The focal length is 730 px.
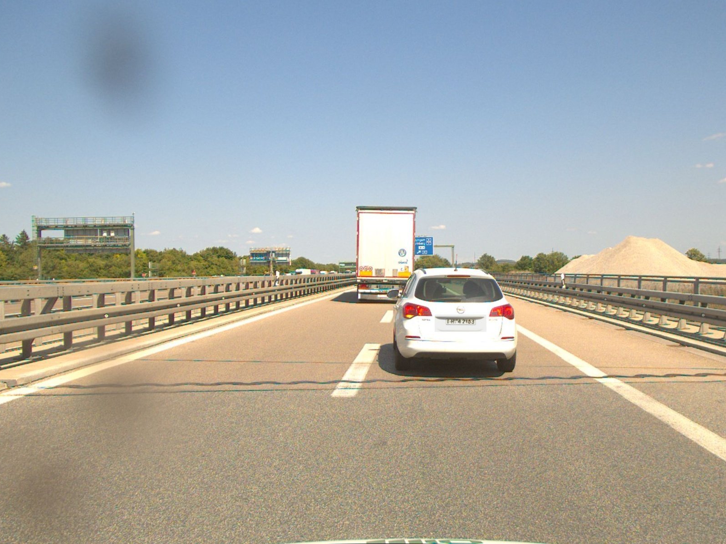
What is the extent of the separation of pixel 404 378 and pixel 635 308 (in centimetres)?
1341

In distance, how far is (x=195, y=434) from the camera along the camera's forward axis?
6.75 meters

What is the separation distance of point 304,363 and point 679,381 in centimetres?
553

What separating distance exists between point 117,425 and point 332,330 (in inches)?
424

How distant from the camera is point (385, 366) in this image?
1128cm

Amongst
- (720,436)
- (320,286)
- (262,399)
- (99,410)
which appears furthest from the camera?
(320,286)

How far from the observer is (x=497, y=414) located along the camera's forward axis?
25.0ft

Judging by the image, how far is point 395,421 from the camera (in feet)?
23.7

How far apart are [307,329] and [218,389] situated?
8711 millimetres

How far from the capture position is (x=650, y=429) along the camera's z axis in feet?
22.6

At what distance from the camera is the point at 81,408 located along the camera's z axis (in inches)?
316

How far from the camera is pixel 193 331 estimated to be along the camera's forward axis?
16593mm

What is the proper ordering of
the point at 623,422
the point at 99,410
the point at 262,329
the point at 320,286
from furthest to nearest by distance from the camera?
the point at 320,286, the point at 262,329, the point at 99,410, the point at 623,422

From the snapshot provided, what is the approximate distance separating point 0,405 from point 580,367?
310 inches

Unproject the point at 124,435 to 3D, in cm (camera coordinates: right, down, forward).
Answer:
(-215, 141, 669)

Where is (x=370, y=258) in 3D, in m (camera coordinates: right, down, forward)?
(0.34, -0.55, 31.53)

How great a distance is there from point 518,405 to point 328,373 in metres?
3.24

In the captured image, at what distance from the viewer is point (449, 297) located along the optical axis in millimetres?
9440

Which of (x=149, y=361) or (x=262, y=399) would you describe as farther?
(x=149, y=361)

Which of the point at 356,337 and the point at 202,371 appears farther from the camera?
the point at 356,337

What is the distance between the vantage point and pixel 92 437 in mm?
6614

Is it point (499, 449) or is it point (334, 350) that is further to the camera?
point (334, 350)

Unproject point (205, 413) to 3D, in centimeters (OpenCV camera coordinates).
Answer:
(-163, 140, 768)
